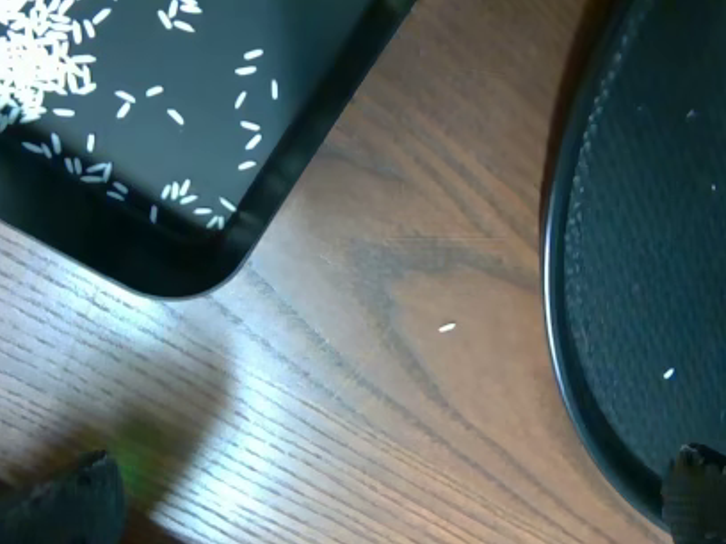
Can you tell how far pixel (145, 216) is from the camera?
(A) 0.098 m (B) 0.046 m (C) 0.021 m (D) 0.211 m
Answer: D
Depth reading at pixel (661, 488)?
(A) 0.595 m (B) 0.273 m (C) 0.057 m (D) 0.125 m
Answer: B
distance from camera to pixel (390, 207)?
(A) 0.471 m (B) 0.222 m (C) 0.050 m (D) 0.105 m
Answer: B
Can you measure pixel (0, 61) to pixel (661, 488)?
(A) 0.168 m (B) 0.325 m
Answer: B
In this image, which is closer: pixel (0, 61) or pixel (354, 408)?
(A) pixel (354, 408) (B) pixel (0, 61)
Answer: B
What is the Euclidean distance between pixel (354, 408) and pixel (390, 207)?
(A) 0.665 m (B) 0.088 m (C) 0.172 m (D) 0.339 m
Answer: B
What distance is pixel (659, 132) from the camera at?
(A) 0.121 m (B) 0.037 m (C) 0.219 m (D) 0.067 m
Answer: C
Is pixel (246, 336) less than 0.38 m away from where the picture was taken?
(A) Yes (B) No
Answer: A
